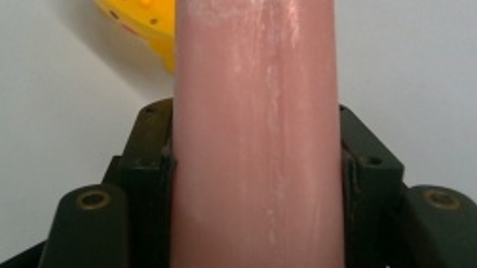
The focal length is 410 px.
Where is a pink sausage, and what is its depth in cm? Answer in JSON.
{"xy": [255, 217], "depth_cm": 7.1}
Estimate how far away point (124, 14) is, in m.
0.192
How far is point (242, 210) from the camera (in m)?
0.071
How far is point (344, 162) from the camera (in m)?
0.078
